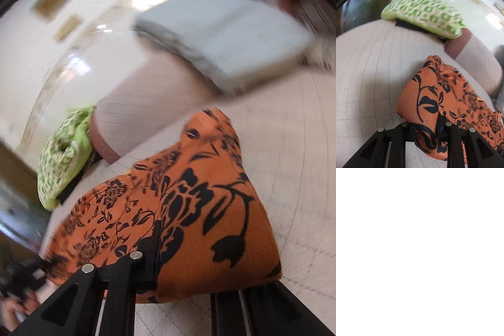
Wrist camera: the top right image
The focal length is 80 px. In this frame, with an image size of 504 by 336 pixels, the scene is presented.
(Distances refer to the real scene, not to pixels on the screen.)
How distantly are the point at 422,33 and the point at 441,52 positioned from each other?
17.9cm

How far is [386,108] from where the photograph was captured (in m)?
0.149

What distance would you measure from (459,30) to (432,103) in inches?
17.60

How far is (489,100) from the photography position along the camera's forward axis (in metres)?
0.398

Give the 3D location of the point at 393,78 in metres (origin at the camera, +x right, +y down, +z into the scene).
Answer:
(-0.069, -0.015, 0.204)

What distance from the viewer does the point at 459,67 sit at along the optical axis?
0.424 m

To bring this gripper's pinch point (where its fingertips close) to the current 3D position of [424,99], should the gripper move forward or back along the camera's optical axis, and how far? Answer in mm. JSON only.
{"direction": "back", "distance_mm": 32}

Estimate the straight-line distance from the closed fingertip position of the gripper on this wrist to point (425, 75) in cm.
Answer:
5.8

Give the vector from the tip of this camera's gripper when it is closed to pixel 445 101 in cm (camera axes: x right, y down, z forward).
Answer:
(5.2, 0.0, 5.2)

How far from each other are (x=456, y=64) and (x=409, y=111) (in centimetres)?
42.9

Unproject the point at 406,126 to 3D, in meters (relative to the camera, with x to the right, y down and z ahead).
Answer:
(-0.015, 0.045, 0.077)

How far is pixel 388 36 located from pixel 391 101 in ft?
1.020

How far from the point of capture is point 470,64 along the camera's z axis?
1.419ft

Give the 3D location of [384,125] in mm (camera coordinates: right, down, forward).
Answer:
(-70, 78, 126)

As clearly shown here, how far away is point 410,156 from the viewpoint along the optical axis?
4.47 inches

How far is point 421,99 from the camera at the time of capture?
94 millimetres

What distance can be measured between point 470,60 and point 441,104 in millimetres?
425

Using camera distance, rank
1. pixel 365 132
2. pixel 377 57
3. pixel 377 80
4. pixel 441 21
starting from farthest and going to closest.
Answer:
pixel 441 21 > pixel 377 57 > pixel 377 80 > pixel 365 132

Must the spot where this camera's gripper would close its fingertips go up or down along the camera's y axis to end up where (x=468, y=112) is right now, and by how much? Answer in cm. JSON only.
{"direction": "down", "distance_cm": 4.6}

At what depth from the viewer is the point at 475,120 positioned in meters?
0.203

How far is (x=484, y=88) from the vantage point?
0.452m

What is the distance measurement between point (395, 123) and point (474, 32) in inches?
34.22

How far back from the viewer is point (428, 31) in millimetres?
390

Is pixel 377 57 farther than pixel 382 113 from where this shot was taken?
Yes

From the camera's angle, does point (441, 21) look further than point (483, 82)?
No

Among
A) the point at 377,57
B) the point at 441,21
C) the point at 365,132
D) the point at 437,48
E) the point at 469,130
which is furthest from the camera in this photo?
the point at 437,48
